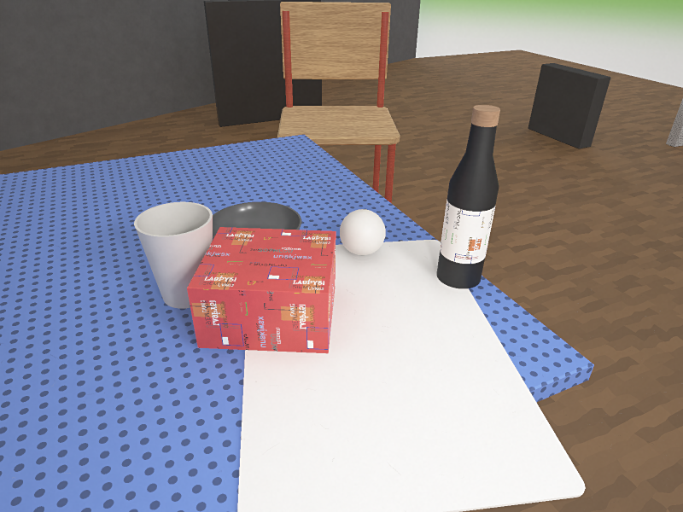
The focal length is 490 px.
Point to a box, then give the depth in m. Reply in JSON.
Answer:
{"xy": [265, 290], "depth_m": 0.508}

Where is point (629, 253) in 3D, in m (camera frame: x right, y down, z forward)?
(1.156, -0.009, 1.983)

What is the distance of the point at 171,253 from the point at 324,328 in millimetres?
197

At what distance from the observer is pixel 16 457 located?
1.432 ft

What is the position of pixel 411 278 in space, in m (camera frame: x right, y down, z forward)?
(0.097, 0.031, 0.678)

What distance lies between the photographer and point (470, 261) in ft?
2.086

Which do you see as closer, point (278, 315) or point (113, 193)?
point (278, 315)

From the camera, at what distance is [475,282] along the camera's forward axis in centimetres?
65.9

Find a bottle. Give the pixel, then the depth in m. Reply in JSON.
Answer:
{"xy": [470, 205], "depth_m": 0.595}

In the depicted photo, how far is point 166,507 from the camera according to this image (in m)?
0.400

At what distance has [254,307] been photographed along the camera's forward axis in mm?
520

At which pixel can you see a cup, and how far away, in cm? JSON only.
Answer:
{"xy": [175, 250], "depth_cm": 56.3}

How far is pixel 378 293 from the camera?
0.646 meters

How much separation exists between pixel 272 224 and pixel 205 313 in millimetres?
285

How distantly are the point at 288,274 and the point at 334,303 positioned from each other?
11.3 centimetres

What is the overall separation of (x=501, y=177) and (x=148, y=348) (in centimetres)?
238.8

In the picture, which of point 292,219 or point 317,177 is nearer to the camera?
point 292,219

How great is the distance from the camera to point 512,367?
21.10 inches

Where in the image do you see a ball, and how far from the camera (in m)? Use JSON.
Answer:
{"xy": [362, 232], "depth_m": 0.684}

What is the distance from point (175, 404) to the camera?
490 millimetres

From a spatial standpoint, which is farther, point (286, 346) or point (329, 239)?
point (329, 239)
